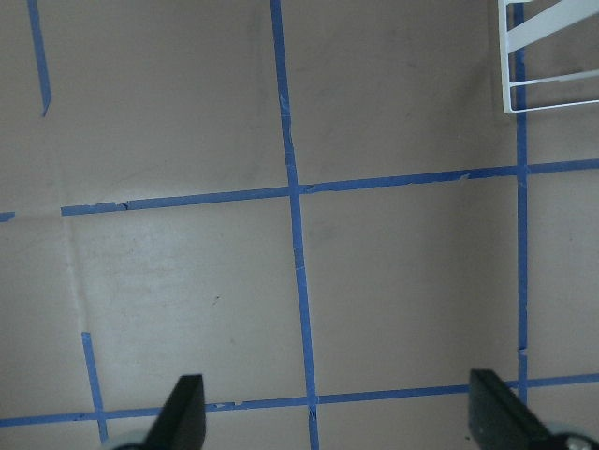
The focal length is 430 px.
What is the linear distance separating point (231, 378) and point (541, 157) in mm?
406

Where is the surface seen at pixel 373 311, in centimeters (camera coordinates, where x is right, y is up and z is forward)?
(8.0, -9.3, 47.4)

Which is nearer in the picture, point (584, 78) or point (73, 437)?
point (584, 78)

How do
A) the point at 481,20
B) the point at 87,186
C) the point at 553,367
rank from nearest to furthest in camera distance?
the point at 481,20 → the point at 87,186 → the point at 553,367

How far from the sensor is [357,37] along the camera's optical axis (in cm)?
42.4

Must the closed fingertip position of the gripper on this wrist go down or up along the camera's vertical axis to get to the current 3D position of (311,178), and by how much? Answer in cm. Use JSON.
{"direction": "up", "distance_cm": 10.7}

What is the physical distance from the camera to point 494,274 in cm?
46.5

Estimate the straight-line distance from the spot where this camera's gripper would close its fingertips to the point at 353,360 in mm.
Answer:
340

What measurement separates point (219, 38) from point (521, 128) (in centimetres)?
31.5

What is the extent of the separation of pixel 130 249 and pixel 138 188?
0.066 m

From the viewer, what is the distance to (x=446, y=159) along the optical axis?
0.444 metres

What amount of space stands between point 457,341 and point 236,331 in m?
0.244

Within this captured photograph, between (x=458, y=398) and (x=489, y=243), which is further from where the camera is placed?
(x=458, y=398)

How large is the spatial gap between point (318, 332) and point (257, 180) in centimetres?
17.8

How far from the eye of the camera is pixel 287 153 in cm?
44.5

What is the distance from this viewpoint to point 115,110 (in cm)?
43.9

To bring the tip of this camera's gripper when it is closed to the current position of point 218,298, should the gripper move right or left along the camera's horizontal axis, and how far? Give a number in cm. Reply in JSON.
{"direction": "left", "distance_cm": 10.2}

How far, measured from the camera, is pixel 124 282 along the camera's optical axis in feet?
1.546

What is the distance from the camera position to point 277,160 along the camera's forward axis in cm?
44.7

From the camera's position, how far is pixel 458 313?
0.473m

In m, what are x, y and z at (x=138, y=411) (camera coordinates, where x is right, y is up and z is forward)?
(-0.187, -0.211, 0.498)

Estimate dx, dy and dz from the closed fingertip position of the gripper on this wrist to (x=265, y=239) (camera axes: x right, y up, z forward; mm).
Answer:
(-50, 44, 301)

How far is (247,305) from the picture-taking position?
1.556 ft

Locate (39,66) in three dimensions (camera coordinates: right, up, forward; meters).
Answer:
(-0.261, 0.160, 0.432)

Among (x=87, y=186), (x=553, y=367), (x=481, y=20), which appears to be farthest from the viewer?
(x=553, y=367)

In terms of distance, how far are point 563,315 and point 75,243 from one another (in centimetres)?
53.4

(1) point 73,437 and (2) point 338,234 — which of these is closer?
(2) point 338,234
